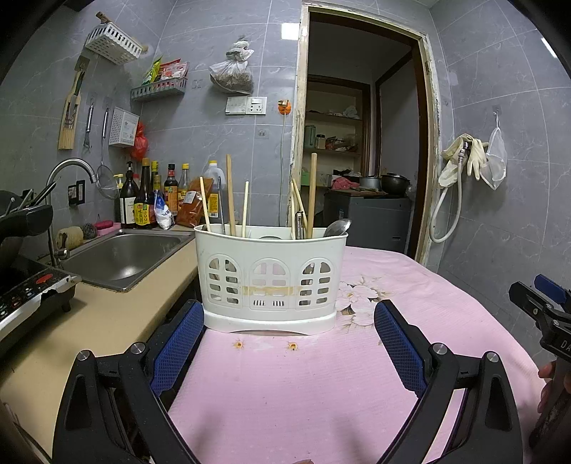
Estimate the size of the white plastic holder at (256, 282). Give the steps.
True size ≈ 17.2 cm
Opposite edges: (199, 277), (339, 282)
Size in pixels = √((339 − 199)² + (282 − 277)²) = 140 px
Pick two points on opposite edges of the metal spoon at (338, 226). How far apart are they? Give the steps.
True size ≈ 3.1 cm
Opposite edges: (325, 229), (349, 225)
Size in pixels = √((349 − 325)² + (229 − 225)²) = 24 px
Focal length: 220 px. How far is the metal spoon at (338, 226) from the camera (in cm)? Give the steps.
Depth = focal length × true size / size in pixels = 220 × 3.1 / 24 = 28.4 cm
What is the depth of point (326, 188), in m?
2.12
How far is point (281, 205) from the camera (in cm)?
91.5
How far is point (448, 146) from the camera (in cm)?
83.4
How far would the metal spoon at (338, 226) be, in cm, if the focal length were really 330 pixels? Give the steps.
Depth = focal length × true size / size in pixels = 330 × 3.1 / 24 = 42.6 cm
